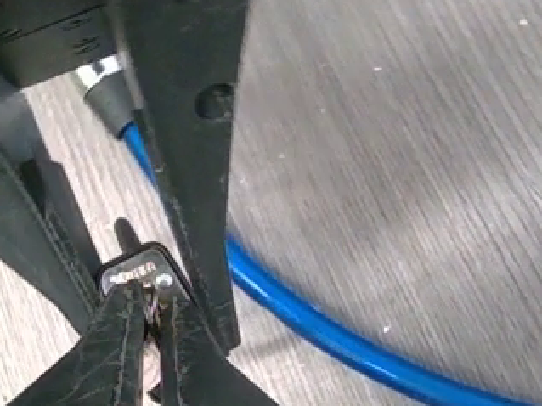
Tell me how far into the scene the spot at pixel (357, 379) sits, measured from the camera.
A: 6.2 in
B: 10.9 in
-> B
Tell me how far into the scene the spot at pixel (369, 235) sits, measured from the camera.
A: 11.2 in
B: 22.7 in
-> A
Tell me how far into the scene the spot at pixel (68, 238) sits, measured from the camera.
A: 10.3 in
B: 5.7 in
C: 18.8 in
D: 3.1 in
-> B
